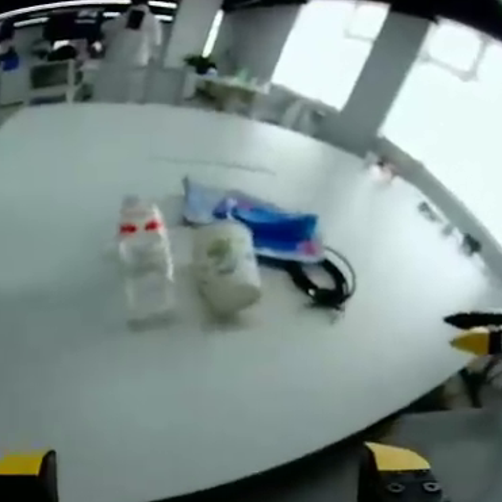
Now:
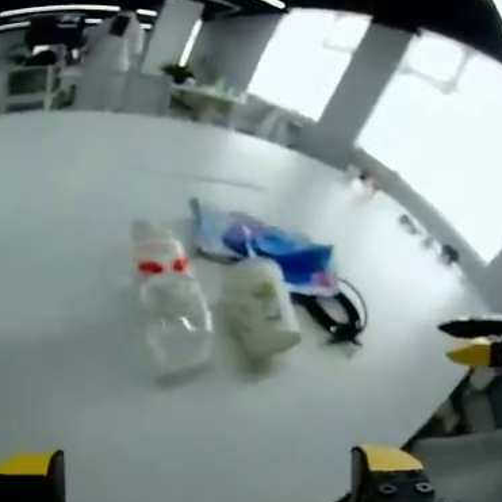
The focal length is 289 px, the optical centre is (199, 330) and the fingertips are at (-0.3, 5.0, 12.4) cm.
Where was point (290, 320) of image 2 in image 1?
[249, 274]
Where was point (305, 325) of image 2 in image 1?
[282, 288]
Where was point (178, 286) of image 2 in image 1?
[151, 245]
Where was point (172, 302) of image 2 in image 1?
[146, 259]
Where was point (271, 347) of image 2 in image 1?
[232, 300]
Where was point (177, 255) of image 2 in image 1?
[153, 218]
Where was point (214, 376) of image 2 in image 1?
[179, 324]
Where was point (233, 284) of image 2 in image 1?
[198, 244]
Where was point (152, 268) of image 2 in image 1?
[129, 229]
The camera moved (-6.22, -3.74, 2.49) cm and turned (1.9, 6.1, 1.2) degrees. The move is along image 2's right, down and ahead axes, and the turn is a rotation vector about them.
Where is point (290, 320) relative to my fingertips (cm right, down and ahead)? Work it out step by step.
Same point in image 1: (249, 274)
Lens distortion: small
With the camera's turn undone = (249, 274) rotated by (-1.9, -6.1, -1.2) degrees = (217, 284)
Parallax in x = 217 − 290 = -73 px
Pixels from centre = 217 − 199 = 18 px
Depth = (focal length × move right − pixels from centre × move ahead) ÷ parallax = (289 × (-6.22) − 18 × 2.49) ÷ (-73) = (-1797.58 − 44.82) ÷ (-73) = -1842.4 ÷ (-73) = 25.2 cm
Right of the camera ≈ 8.1 cm
Down from the camera ≈ -1.0 cm
From the fingertips = (right, down, depth) − fingertips = (8.1, -1.0, 25.2) − (-0.3, 5.0, 12.4) = (8.4, -6.0, 12.8) cm
Would the fingertips close on that exact spot? no
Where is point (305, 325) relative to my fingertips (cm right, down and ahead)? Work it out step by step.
Same point in image 1: (282, 288)
Lens distortion: small
With the camera's turn undone = (282, 288) rotated by (-1.9, -6.1, -1.2) degrees = (249, 297)
Parallax in x = 249 − 305 = -56 px
Pixels from centre = 249 − 199 = 50 px
Depth = (focal length × move right − pixels from centre × move ahead) ÷ parallax = (289 × (-6.22) − 50 × 2.49) ÷ (-56) = (-1797.58 − 124.5) ÷ (-56) = -1922.08 ÷ (-56) = 34.3 cm
Right of the camera ≈ 13.1 cm
Down from the camera ≈ -0.7 cm
From the fingertips = (right, down, depth) − fingertips = (13.1, -0.7, 34.3) − (-0.3, 5.0, 12.4) = (13.4, -5.7, 21.9) cm
Would the fingertips close on that exact spot? no
